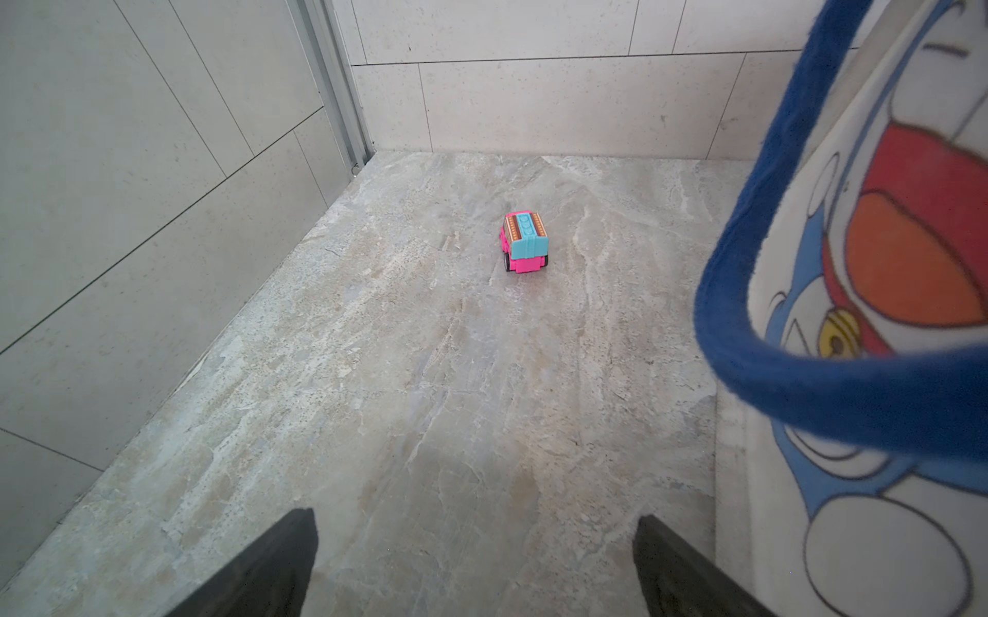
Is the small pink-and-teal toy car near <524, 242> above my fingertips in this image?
Yes.
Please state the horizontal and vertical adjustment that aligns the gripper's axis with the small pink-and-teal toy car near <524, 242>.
Right: 2.5 centimeters, up: 2.5 centimeters.
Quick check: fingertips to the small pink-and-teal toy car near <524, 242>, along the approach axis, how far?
16.0 centimeters.
